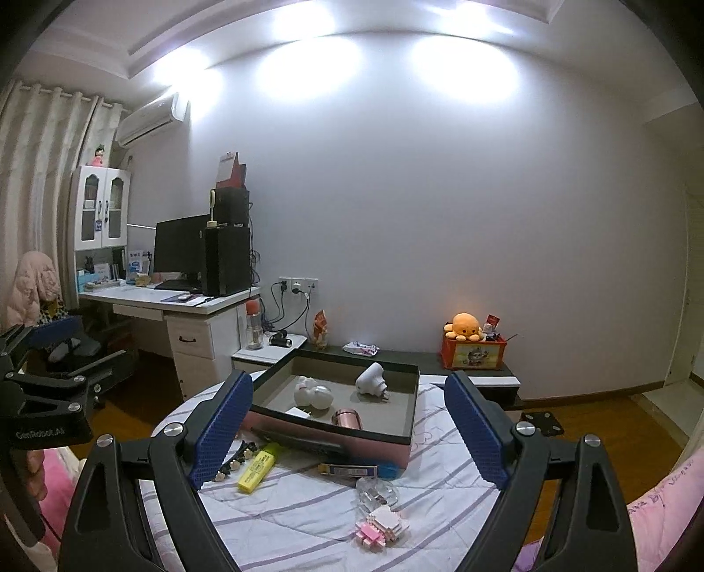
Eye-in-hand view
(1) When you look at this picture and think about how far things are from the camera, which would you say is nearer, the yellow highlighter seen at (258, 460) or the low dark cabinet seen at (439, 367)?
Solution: yellow highlighter
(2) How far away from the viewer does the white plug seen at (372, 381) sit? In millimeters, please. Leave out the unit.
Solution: 495
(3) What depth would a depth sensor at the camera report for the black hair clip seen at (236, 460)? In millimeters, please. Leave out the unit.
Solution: 306
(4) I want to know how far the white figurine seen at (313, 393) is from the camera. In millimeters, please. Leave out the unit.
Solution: 445
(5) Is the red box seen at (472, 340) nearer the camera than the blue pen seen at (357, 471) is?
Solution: no
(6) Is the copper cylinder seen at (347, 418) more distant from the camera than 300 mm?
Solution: yes
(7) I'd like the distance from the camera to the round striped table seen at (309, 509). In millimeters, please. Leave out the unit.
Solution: 246
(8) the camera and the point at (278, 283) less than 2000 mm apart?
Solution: yes
